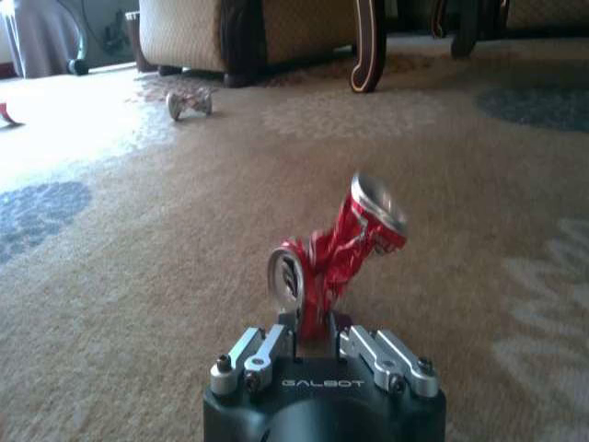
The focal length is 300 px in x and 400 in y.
Could you estimate how much farther pixel column 412, row 198 is from the camera than the patterned beige carpet seen at column 138, row 277? Answer in feet. Answer: by 0.2ft
Judging from the image, how far is the patterned beige carpet seen at column 138, row 277 from pixel column 237, row 244? Answer in feet. Answer: Around 0.3ft, point to point.
Pixel column 42, row 35 from pixel column 412, row 198, distance? Answer in feet. Answer: About 9.4ft.
